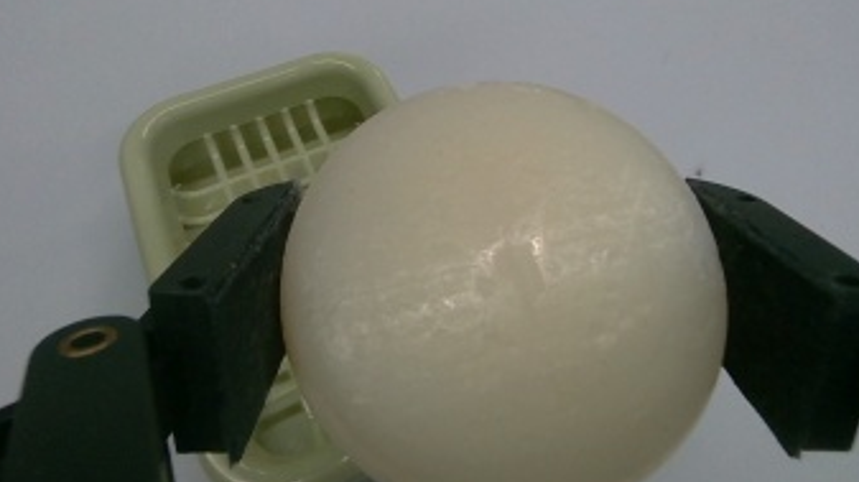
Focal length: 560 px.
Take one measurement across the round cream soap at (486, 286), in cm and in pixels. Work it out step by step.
Actual size ≈ 6.1 cm
Edge pixels: (284, 286), (722, 286)
Size in pixels = 722 - 284 = 438 px
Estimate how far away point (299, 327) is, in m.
0.07
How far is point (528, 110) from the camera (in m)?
0.08
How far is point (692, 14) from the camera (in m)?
0.26
